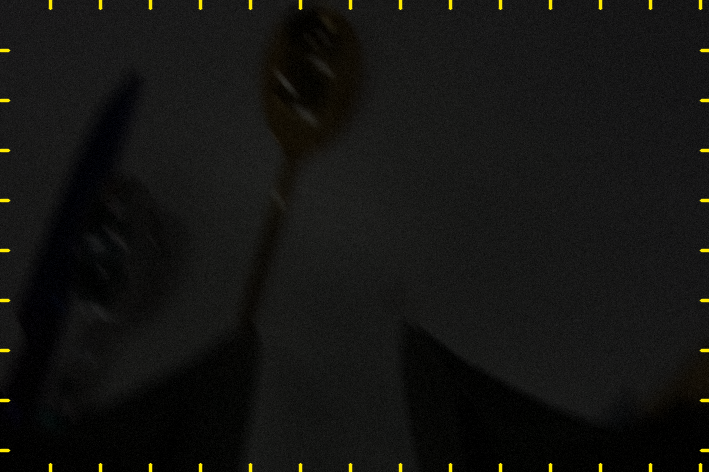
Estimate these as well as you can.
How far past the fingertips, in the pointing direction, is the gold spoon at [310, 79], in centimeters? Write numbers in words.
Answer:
nine centimetres
